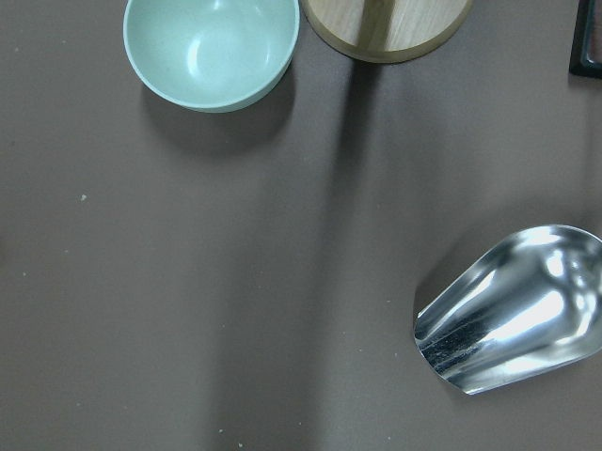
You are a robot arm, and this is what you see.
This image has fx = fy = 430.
Distance, the pale green bowl at (211, 47) to point (346, 337)? Answer 'None' if you can't see it.
Answer:
26.9 centimetres
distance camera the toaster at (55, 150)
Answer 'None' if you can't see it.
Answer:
None
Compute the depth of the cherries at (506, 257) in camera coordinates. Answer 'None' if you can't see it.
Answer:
None
